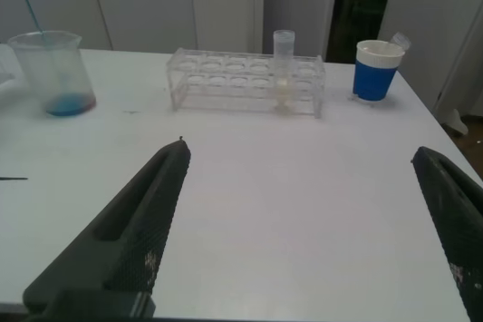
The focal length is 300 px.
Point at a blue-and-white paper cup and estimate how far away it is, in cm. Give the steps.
Position in the image: (381, 53)
Endpoints: (375, 100), (381, 41)
Size in the image = √((381 - 375)² + (100 - 41)²) = 59 px
Real size ≈ 10.0 cm
Distance = focal length × real size / size in the image = 300 × 10.0 / 59 = 50.8 cm
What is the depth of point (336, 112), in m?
0.492
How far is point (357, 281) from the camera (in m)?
0.267
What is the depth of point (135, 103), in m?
0.482
